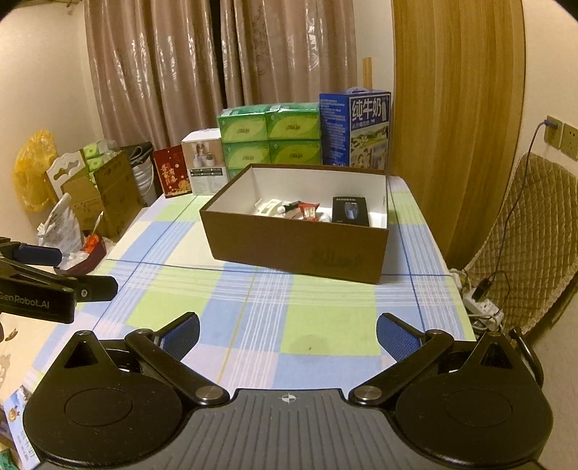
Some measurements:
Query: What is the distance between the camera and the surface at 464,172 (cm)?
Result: 77.5cm.
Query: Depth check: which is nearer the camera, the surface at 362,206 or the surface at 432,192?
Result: The surface at 362,206.
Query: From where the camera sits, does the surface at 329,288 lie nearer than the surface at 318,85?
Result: Yes.
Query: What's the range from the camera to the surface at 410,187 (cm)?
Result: 85.1cm.
